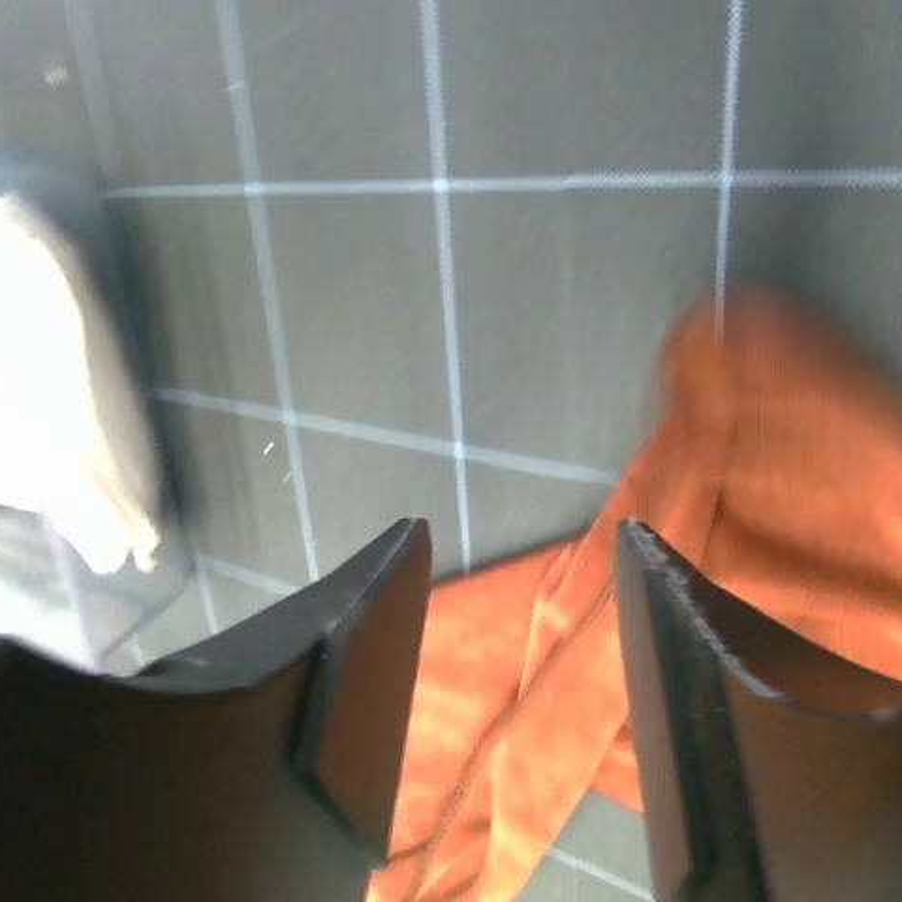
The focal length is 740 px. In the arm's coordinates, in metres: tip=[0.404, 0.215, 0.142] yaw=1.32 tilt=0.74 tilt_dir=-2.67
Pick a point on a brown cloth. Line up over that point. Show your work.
Brown cloth: pixel (790, 474)
Spot straight below the gripper: (710, 399)
Error right in the image ≈ 0.029 m
Error up in the image ≈ -0.023 m
Image right, in the arm's axes = (cos(yaw), sin(yaw)) = (cos(1.32), sin(1.32)) = (0.248, 0.969)
Image up, in the arm's axes = (-sin(yaw), cos(yaw)) = (-0.969, 0.248)
Move = error right × image right + error up × image up = 0.029 × (0.248, 0.969) + (-0.023) × (-0.969, 0.248) = (0.029, 0.022) m
New position = tip + move = (0.404, 0.215) + (0.029, 0.022) = (0.433, 0.237) m
Length of the move = √(0.029² + 0.022²) = 0.036 m
Lined up already (within 0.02 m)? 0.036 ≥ 0.02, so no
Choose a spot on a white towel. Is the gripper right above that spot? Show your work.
White towel: pixel (34, 404)
Spot straight below the gripper: (710, 399)
Error right in the image ≈ -0.306 m
Error up in the image ≈ -0.033 m
Image right, in the arm's axes = (cos(yaw), sin(yaw)) = (cos(1.32), sin(1.32)) = (0.248, 0.969)
Image up, in the arm's axes = (-sin(yaw), cos(yaw)) = (-0.969, 0.248)
Move = error right × image right + error up × image up = -0.306 × (0.248, 0.969) + (-0.033) × (-0.969, 0.248) = (-0.044, -0.305) m
New position = tip + move = (0.404, 0.215) + (-0.044, -0.305) = (0.360, -0.090) m
Length of the move = √((-0.044)² + (-0.305)²) = 0.308 m
Lined up (within 0.02 m)? 0.308 ≥ 0.02, so no
